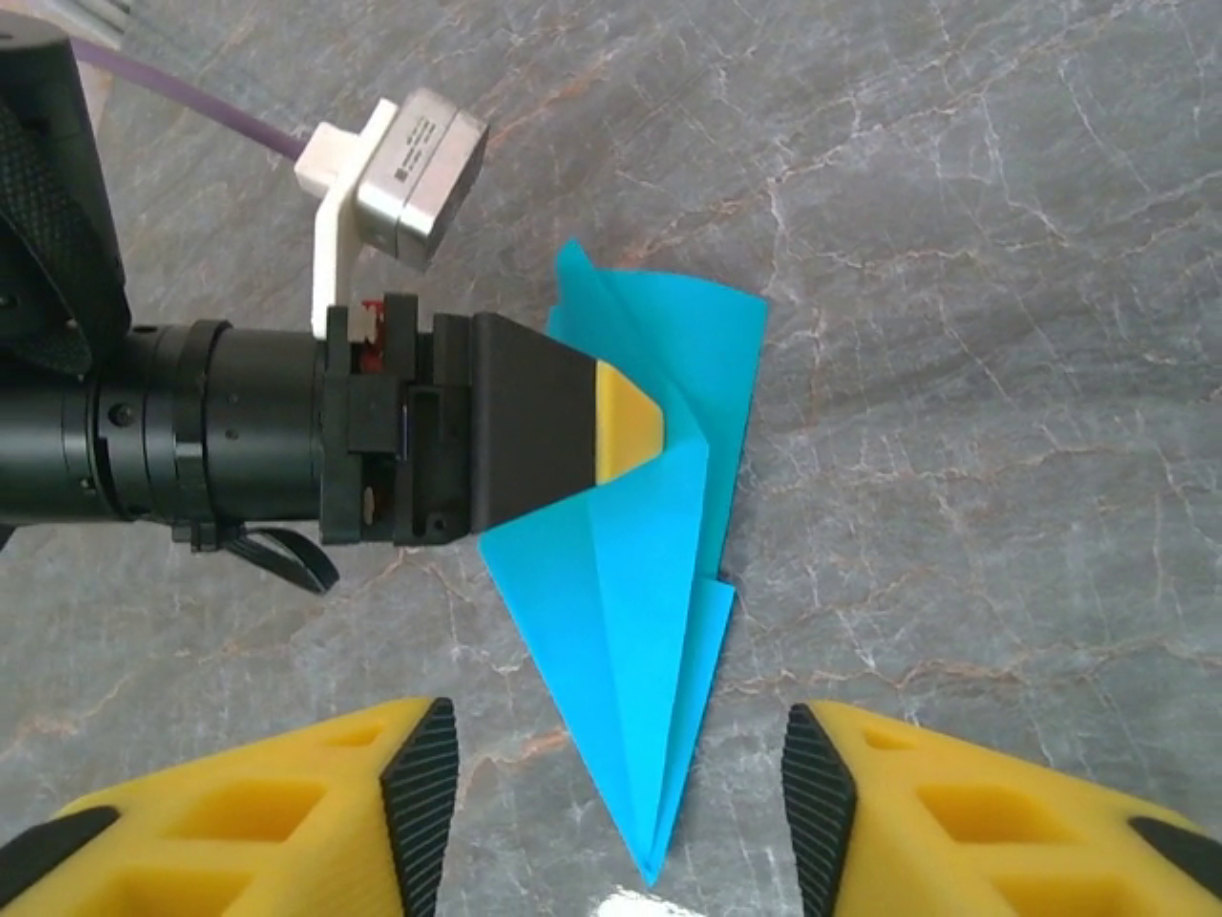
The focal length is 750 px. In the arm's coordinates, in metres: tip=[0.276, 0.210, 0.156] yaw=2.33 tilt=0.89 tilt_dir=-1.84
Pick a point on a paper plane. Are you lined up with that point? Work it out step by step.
Paper plane: pixel (638, 633)
Where the gripper would land if lowered straight down: (894, 694)
Error right in the picture ≈ -0.071 m
Error up in the picture ≈ 0.018 m
Picture right, in the arm's axes = (cos(yaw), sin(yaw)) = (cos(2.33), sin(2.33)) = (-0.688, 0.725)
Picture up, in the arm's axes = (-sin(yaw), cos(yaw)) = (-0.725, -0.688)
Move = error right × picture right + error up × picture up = -0.071 × (-0.688, 0.725) + 0.018 × (-0.725, -0.688) = (0.036, -0.064) m
Target = tip + move = (0.276, 0.210) + (0.036, -0.064) = (0.312, 0.146) m
Length of the move = √(0.036² + (-0.064)²) = 0.073 m
Lined up (within 0.02 m)? 0.073 ≥ 0.02, so no
